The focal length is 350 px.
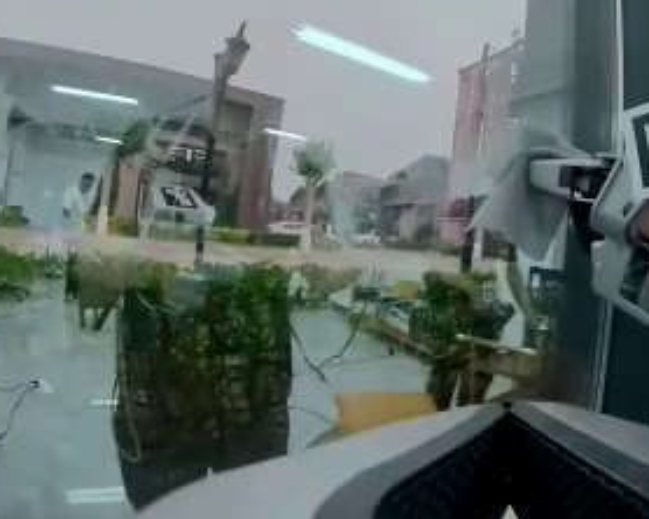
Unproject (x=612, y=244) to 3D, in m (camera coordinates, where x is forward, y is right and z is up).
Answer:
(0.190, 0.197, 0.009)

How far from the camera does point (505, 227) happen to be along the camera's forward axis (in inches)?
11.65

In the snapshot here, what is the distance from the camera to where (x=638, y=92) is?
0.416m

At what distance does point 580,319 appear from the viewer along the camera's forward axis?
52.7 centimetres

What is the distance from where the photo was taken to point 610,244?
0.191m

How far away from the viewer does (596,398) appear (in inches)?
19.27

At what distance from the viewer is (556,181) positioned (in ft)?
0.786

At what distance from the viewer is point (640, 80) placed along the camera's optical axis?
0.410m

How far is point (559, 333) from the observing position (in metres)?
0.556

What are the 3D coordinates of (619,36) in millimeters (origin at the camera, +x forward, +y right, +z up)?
(436, 519, 451)

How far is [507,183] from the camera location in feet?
0.950
